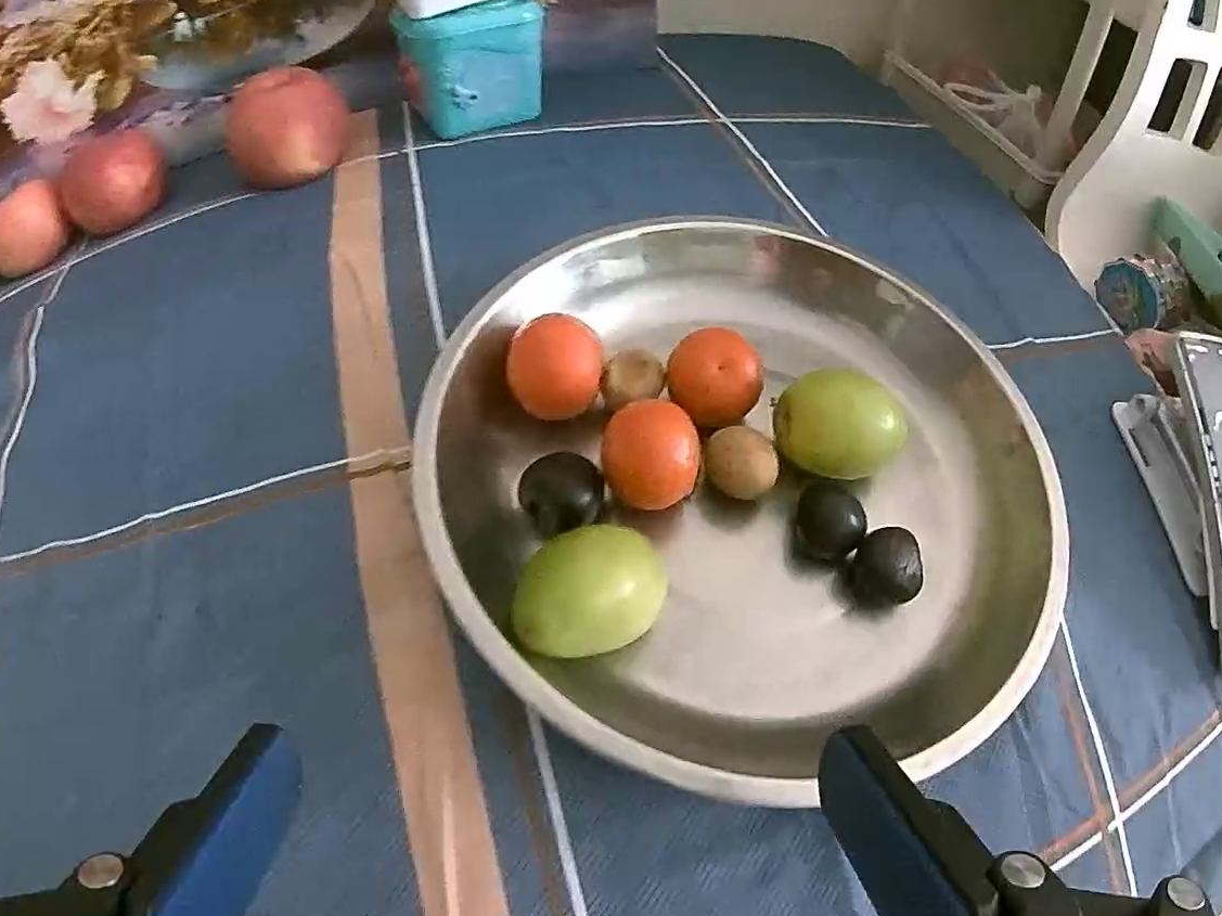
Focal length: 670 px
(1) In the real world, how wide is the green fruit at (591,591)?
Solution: ~4.3 cm
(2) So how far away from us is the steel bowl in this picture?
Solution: ~20.7 cm
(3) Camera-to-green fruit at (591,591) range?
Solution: ~18.2 cm
